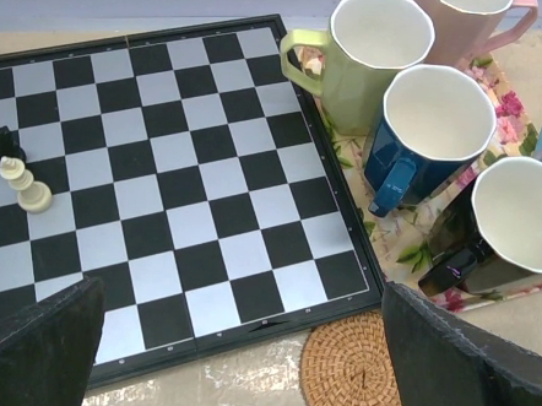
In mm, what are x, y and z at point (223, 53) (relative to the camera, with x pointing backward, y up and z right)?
(-472, 147, -46)

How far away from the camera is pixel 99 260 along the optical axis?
0.370m

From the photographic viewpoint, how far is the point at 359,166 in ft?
1.482

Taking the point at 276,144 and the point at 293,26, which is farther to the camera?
the point at 293,26

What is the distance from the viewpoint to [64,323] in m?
0.117

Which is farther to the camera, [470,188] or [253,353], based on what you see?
[253,353]

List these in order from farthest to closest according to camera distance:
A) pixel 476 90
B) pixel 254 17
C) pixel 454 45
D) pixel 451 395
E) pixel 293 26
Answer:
1. pixel 293 26
2. pixel 254 17
3. pixel 454 45
4. pixel 476 90
5. pixel 451 395

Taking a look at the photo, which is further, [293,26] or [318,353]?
[293,26]

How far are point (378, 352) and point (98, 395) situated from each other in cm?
21.5

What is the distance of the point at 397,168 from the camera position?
33.4 cm

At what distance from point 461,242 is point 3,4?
1.662ft

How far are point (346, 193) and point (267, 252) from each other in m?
0.089

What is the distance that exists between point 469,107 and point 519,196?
77 mm

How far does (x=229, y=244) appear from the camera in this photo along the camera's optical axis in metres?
0.387

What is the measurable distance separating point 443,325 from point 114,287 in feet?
0.998

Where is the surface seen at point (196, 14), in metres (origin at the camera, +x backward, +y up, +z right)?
(-0.543, 0.213, -0.084)

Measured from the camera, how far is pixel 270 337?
0.359 meters

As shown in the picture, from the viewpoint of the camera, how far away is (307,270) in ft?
1.260

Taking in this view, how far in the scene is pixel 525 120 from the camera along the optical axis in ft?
1.597

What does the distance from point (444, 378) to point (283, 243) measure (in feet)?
0.970

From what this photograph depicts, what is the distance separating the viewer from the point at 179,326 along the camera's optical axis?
0.355 meters

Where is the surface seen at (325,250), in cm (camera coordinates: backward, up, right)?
(-39.3, -3.9, 4.5)

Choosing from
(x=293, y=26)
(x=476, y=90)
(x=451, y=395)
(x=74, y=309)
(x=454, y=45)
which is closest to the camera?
(x=451, y=395)
